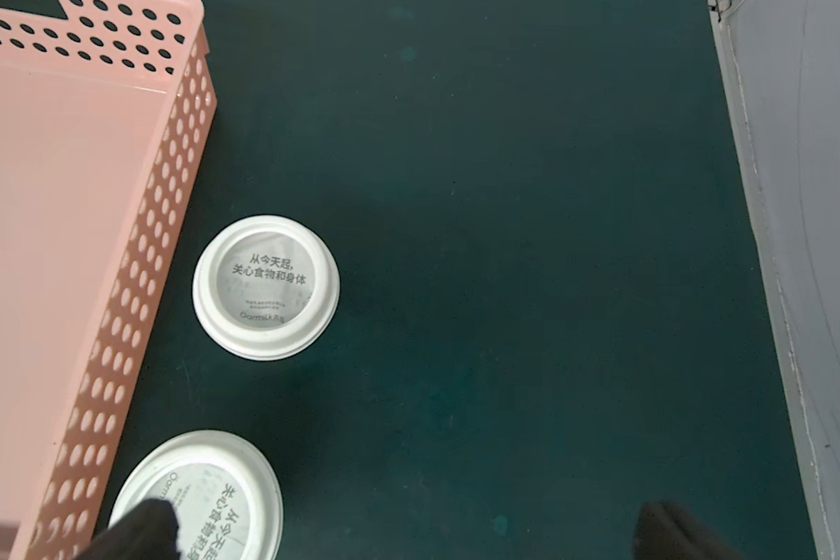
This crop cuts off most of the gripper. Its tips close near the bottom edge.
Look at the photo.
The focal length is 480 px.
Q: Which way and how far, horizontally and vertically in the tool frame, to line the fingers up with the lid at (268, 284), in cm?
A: You'd move 7.1 cm to the left and 3.6 cm down.
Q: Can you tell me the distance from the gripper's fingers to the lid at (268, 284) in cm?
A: The lid at (268, 284) is 17.6 cm away.
